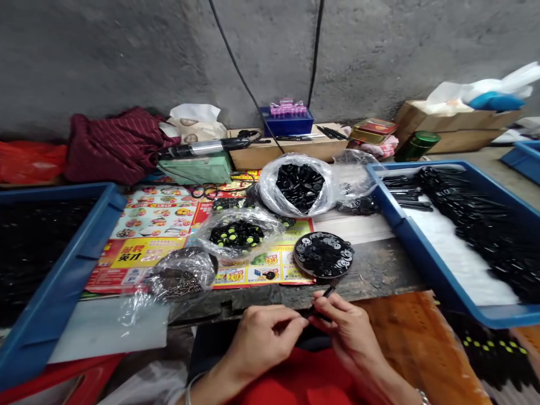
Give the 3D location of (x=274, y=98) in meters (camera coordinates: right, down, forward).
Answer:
(0.014, -0.378, 0.480)

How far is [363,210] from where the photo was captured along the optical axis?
0.418 metres

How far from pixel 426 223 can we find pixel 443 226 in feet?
0.120

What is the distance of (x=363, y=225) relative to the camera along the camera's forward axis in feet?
1.345

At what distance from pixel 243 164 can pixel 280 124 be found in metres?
0.181

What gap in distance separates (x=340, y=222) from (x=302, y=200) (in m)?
0.125

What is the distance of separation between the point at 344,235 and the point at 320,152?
0.329 meters

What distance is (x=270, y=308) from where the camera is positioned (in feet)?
0.802

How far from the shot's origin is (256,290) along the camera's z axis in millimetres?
321

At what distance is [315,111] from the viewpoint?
52.4cm

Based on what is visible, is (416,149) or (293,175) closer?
(293,175)

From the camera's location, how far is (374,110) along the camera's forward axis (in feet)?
1.732

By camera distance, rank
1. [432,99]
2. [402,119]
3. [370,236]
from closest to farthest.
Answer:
[370,236] → [432,99] → [402,119]

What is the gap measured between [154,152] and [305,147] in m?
0.383

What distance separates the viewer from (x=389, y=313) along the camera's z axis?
1.808 feet

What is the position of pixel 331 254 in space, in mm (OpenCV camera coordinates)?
(122, 137, 343)

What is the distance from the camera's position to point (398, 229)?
14.65 inches

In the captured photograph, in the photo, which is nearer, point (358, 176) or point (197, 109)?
point (358, 176)

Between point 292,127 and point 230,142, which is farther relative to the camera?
point 292,127

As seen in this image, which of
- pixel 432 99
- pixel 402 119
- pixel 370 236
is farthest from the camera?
pixel 402 119

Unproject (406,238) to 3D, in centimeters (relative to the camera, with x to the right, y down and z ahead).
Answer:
(28.7, 10.2, 35.0)

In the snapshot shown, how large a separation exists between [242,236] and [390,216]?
341 mm

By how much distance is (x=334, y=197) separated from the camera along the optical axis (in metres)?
0.403
